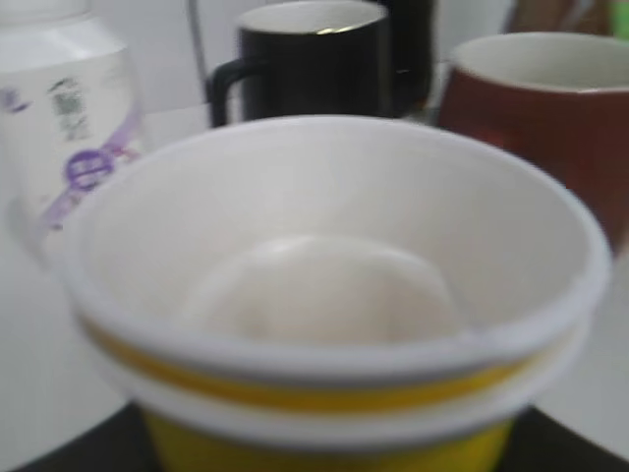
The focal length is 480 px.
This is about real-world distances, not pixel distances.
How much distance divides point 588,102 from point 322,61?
12.5 centimetres

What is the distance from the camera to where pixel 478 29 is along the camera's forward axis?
18.93 inches

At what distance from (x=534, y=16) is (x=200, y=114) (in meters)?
0.248

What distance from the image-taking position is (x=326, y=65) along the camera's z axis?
0.787 feet

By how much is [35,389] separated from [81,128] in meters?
0.099

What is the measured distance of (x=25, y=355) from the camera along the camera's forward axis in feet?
0.605

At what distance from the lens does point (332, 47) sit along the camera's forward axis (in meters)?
0.237

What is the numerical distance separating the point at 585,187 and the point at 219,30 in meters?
0.313

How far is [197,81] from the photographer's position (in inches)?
15.87

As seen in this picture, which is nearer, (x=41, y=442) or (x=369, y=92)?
(x=41, y=442)

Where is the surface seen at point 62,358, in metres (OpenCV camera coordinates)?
(-0.094, 0.052, 0.182)

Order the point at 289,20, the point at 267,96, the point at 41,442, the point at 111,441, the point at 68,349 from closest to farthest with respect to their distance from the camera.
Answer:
the point at 111,441, the point at 41,442, the point at 68,349, the point at 267,96, the point at 289,20

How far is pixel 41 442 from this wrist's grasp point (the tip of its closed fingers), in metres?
0.101

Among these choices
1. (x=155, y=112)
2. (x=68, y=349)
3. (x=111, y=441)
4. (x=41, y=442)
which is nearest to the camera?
(x=111, y=441)

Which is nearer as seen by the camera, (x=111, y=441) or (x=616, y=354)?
(x=111, y=441)

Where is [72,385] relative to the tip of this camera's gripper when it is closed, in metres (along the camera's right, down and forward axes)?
(-0.087, 0.027, 0.051)

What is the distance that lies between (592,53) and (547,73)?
1.8 centimetres

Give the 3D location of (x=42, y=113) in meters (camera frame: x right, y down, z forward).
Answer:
(-0.104, -0.040, 0.186)

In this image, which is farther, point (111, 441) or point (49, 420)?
point (49, 420)

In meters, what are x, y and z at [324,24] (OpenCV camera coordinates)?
(0.006, -0.119, 0.296)

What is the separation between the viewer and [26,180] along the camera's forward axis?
196 millimetres

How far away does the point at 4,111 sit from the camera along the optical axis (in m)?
0.182

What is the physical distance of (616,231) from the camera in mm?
181

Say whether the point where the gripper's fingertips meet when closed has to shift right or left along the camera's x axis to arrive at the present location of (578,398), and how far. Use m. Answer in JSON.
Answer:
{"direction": "right", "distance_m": 0.081}

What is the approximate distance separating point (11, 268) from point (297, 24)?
0.206 metres

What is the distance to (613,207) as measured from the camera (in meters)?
0.172

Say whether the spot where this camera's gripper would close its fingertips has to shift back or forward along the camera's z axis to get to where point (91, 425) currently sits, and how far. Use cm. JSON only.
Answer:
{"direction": "forward", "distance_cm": 3.7}
